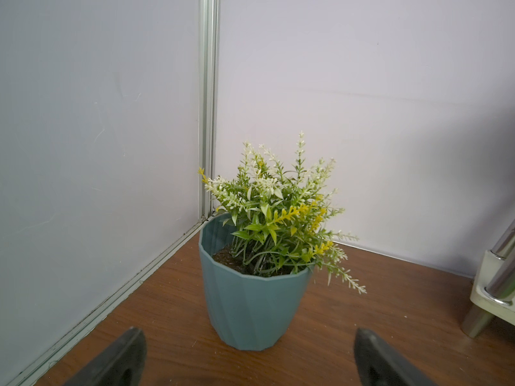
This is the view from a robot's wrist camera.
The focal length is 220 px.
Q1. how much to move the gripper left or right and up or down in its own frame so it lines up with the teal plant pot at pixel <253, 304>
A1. Right: 0.3 inches, down: 3.3 inches.

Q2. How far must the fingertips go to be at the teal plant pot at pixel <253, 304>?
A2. 4.7 inches.

